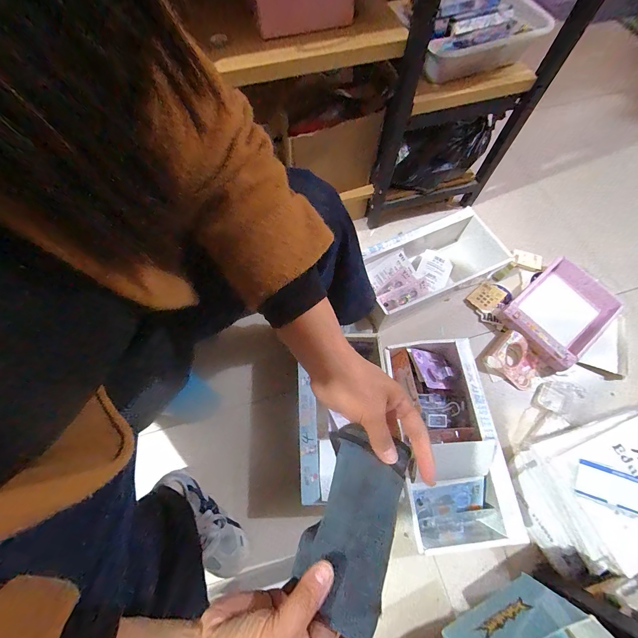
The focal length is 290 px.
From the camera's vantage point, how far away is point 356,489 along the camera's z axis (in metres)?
0.269

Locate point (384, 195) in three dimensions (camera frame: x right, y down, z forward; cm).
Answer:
(18.7, -34.9, 82.2)

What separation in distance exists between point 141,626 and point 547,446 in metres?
0.674

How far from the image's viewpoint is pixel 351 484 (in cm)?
27.1

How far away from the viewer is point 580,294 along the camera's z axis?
0.814 meters

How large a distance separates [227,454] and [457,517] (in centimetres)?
50.7

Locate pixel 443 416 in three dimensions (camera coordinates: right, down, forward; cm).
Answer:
(26.4, 20.7, 61.7)

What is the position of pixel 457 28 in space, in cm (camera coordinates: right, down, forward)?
(25.4, -53.6, 53.5)

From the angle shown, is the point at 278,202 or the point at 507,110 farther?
the point at 507,110

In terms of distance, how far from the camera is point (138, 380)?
14.23 inches

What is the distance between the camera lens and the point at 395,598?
0.566 m

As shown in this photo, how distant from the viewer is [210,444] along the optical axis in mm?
697

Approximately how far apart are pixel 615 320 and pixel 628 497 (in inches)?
19.03

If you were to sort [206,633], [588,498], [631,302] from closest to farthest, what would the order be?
[206,633], [588,498], [631,302]

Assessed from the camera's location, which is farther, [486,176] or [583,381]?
[486,176]

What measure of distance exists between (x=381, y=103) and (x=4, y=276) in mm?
746

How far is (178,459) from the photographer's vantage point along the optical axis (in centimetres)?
66.6

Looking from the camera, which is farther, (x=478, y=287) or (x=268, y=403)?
(x=478, y=287)

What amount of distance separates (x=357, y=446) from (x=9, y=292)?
380 millimetres

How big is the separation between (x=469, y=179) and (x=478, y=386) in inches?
23.87

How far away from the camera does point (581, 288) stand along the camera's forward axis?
31.96 inches

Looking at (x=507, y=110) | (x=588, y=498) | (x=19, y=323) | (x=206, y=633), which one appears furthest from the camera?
(x=507, y=110)

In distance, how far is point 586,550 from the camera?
20.02 inches
